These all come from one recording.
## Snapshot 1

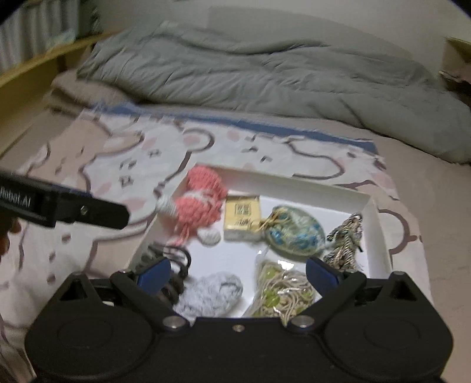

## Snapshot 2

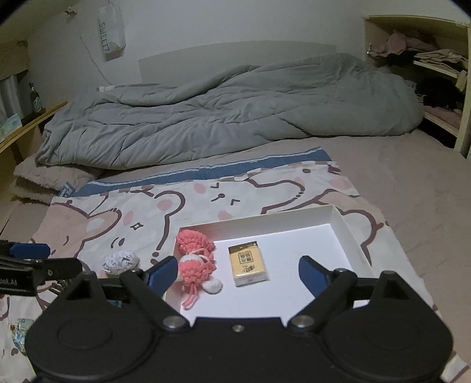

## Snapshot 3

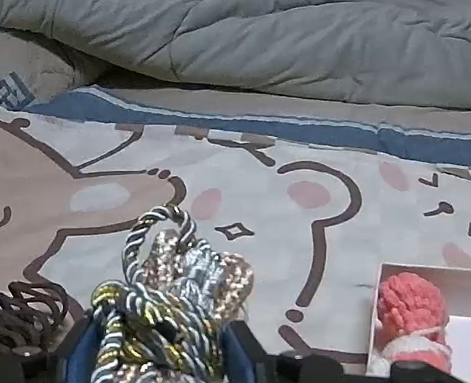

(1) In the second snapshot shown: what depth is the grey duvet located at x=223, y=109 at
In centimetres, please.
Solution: 84.6 cm.
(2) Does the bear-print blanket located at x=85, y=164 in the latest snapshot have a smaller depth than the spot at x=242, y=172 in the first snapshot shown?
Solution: No.
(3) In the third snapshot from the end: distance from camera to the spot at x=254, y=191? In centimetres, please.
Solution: 37.6 cm.
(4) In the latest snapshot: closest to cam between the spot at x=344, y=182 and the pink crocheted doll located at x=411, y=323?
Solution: The pink crocheted doll located at x=411, y=323.
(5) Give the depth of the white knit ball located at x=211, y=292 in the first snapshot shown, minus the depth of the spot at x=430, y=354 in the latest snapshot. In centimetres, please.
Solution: -10.1 cm.
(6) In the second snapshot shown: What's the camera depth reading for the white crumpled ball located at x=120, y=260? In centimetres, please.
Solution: 37.5 cm.
